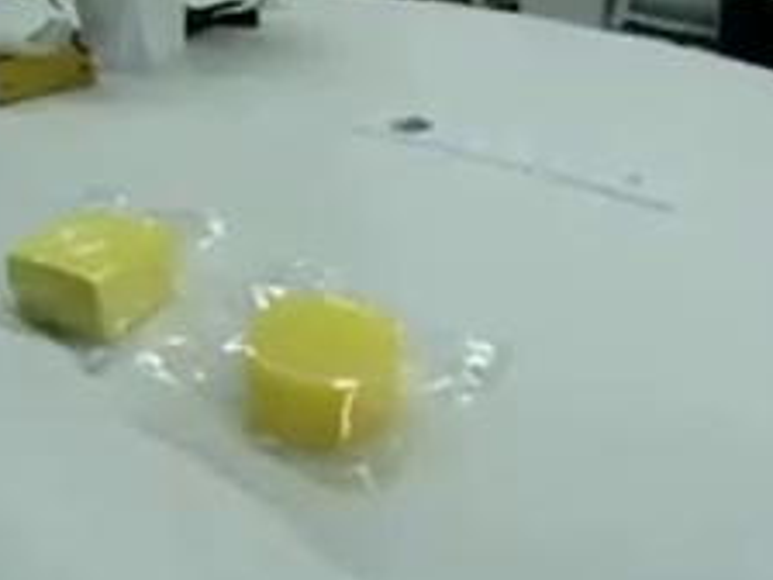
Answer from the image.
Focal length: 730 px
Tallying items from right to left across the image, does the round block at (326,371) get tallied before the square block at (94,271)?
Yes
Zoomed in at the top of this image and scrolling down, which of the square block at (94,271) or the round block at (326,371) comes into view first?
The square block
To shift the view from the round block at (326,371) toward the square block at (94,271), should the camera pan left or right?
Left
